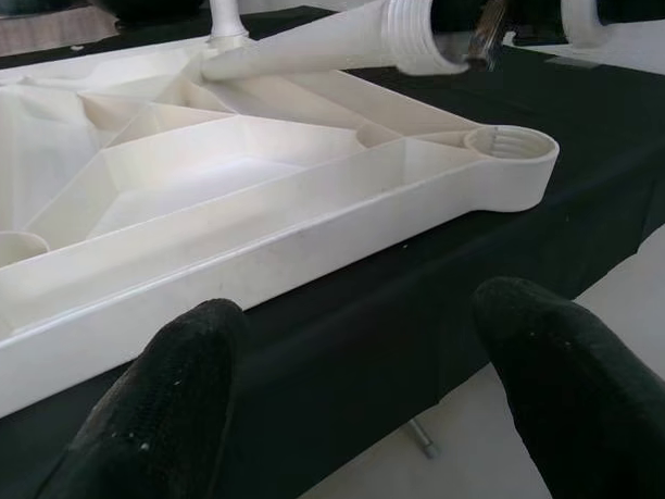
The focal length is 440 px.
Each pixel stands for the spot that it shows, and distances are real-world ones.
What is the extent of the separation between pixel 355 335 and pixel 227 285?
0.195ft

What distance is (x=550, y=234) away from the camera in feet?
0.83

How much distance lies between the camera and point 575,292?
294 millimetres

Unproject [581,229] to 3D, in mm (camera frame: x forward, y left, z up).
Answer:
(274, -157, 12)

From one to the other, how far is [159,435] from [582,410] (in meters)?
0.06

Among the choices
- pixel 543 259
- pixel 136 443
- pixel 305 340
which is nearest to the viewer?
pixel 136 443

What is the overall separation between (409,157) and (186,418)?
0.23 m

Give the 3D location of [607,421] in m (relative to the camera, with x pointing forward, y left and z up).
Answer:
(0.061, -0.039, -0.024)

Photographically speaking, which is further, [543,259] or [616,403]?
[543,259]

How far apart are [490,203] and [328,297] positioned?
111mm

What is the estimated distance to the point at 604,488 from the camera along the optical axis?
0.06 meters

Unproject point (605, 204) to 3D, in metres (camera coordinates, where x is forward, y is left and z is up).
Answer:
(0.283, -0.178, 0.029)

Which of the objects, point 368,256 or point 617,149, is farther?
point 617,149

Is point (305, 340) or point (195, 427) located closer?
point (195, 427)

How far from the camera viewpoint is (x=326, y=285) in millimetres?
205

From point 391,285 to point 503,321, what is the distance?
11.7 cm

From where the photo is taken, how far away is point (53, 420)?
6.15 inches

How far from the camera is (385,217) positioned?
212 mm

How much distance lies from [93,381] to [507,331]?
0.15 meters

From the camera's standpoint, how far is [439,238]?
0.23 metres

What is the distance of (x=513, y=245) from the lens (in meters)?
0.24

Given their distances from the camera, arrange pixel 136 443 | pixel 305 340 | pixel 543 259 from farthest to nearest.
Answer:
pixel 543 259, pixel 305 340, pixel 136 443

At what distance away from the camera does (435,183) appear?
0.22 meters
